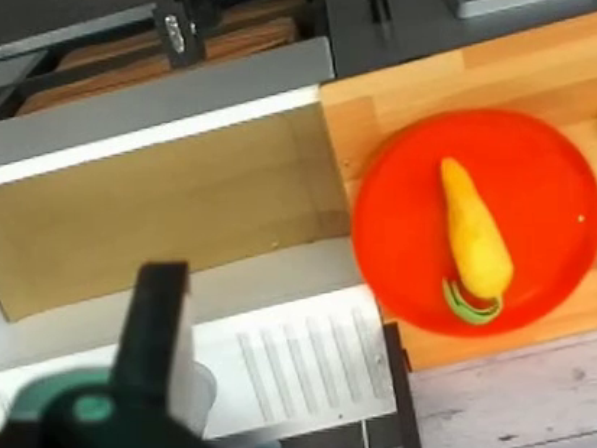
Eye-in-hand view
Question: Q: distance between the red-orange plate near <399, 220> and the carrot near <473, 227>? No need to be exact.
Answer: 6 centimetres

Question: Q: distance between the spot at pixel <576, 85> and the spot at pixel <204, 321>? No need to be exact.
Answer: 34 centimetres

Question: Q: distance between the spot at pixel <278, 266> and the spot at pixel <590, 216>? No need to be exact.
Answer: 27 centimetres

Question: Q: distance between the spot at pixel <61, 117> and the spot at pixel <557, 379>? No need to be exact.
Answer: 47 centimetres

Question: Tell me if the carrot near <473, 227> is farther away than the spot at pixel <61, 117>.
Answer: nope

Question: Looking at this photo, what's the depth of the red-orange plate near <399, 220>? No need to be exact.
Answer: 79 centimetres

